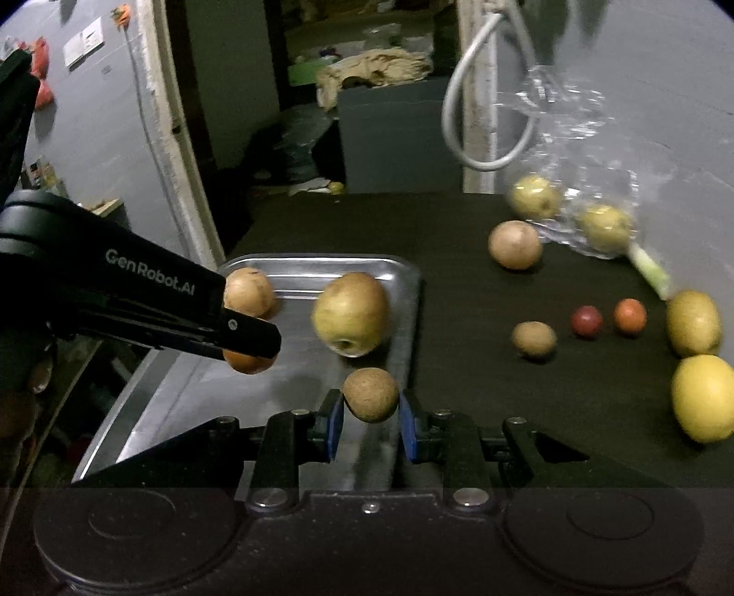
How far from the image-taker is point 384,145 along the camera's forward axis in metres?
1.019

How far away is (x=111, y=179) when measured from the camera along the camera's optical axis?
72.3 cm

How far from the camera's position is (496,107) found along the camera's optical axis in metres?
0.577

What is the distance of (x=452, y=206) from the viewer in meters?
0.427

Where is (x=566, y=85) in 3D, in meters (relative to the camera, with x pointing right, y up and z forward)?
(0.253, 0.302, 0.315)

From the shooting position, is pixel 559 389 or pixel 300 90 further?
pixel 300 90

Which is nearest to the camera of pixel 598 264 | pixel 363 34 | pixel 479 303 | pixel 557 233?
pixel 479 303

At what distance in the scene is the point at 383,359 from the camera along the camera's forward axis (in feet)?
0.792

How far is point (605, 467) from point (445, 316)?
0.218 meters

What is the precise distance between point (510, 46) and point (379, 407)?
712 millimetres

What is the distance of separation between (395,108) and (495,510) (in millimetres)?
1121

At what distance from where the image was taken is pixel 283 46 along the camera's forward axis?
1.428m

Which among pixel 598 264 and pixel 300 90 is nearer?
pixel 598 264

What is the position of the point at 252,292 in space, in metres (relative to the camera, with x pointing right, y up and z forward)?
(-0.098, 0.020, 0.272)

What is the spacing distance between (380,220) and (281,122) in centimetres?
159.4

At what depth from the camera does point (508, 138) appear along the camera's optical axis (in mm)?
613

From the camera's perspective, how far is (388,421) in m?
0.189

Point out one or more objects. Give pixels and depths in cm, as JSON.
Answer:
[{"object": "kiwi", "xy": [370, 400], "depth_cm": 14.0}]
